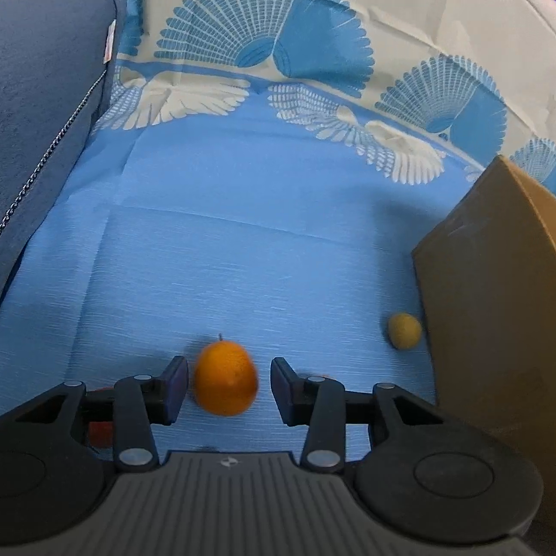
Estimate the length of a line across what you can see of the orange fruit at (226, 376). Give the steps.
Real size ≈ 4.0 cm
Edges: (223, 416), (229, 341)
Size in the image = √((229 - 223)² + (416 - 341)²) = 75 px
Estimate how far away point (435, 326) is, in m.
0.22
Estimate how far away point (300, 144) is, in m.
0.31
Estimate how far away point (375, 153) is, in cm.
33.3
